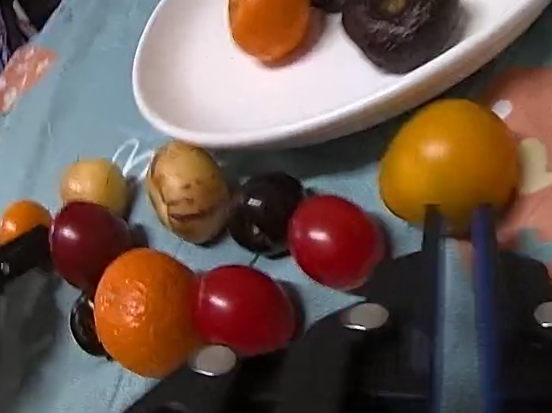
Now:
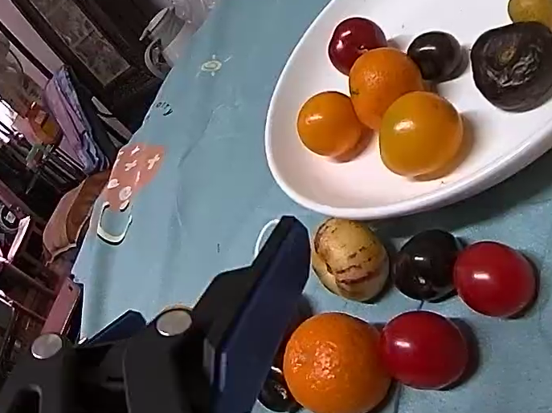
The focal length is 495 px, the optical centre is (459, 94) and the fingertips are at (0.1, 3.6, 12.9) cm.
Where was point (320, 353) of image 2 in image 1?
[127, 295]
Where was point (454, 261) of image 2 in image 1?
[292, 213]
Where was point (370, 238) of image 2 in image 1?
[209, 171]
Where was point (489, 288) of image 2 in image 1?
[325, 253]
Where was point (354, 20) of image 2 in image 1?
out of view
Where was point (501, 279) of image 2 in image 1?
[341, 245]
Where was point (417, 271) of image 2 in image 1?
[250, 218]
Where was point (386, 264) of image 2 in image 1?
[224, 203]
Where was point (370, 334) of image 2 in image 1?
[187, 284]
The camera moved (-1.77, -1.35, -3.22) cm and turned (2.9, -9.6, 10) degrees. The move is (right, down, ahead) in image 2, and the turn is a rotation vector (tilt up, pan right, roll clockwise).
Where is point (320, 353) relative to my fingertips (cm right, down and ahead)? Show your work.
Same point in image 1: (127, 295)
Lens distortion: too large to triangulate
Depth by eye ~ 16.3 cm
Right of the camera ~ -5.3 cm
Down from the camera ~ 9.8 cm
From the fingertips = (right, down, depth) - fingertips = (-5.3, 9.8, 16.3) - (0.1, 3.6, 12.9) = (-5.4, 6.2, 3.4) cm
Between the fingers? no
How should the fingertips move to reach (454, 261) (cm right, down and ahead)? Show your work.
Same point in image 1: (292, 213)
Lens distortion: too large to triangulate
Depth by eye ~ 18.5 cm
Right of the camera ~ -0.2 cm
Down from the camera ~ 6.5 cm
From the fingertips = (right, down, depth) - fingertips = (-0.2, 6.5, 18.5) - (0.1, 3.6, 12.9) = (-0.3, 2.9, 5.6) cm
Between the fingers? no
